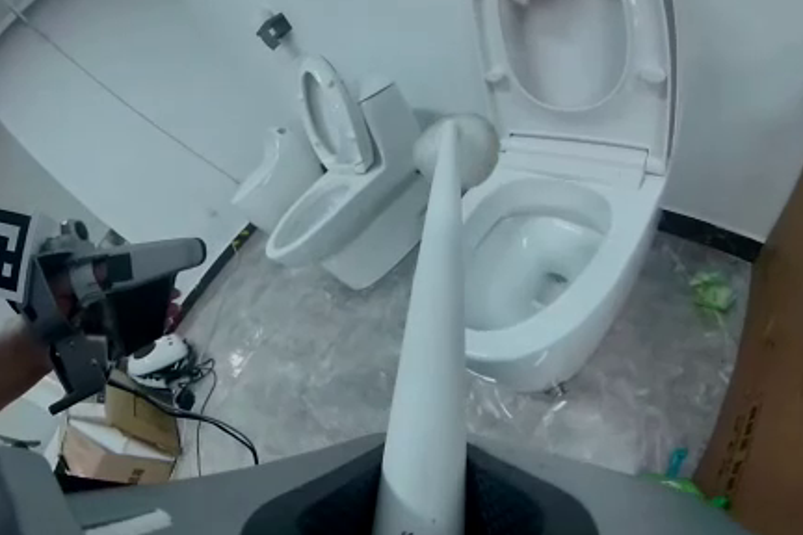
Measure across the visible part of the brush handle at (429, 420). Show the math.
Real size: about 2.3 cm
Opposite edges: (390, 416), (464, 424)
Size in the image = sqrt((464 - 390)^2 + (424 - 416)^2) = 74 px
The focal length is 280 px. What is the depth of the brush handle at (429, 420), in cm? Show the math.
Distance from the camera = focal length * real size / size in the image = 280 * 2.3 / 74 = 8.7 cm
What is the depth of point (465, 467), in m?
0.077
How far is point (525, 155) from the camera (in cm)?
56.6
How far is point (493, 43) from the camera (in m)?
0.436
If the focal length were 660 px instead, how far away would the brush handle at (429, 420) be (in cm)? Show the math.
Distance from the camera = focal length * real size / size in the image = 660 * 2.3 / 74 = 20.5 cm
